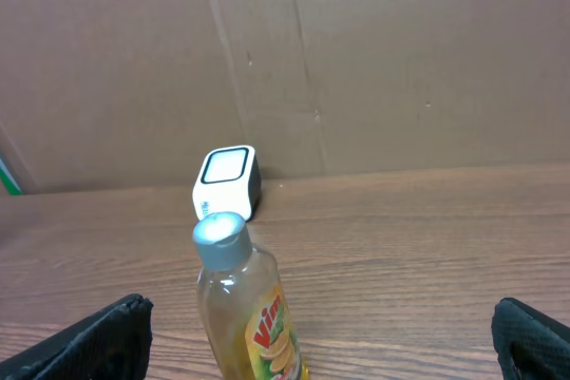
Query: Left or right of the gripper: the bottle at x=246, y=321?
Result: left
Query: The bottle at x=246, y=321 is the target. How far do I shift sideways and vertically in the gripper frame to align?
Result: 2.0 inches left and 3.4 inches down
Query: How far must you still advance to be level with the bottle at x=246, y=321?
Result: 3.2 inches
